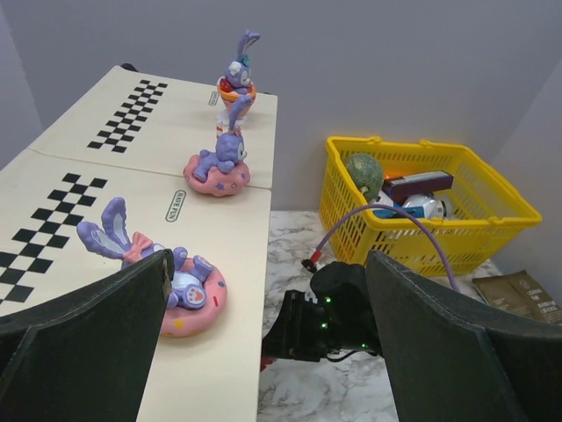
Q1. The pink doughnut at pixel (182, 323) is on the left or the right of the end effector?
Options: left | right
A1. left

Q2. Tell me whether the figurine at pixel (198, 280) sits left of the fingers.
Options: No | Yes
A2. Yes

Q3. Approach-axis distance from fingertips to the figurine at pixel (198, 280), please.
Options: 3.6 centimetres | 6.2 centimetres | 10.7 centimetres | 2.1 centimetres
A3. 3.6 centimetres

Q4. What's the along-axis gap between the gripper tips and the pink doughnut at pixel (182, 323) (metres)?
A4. 0.006 metres

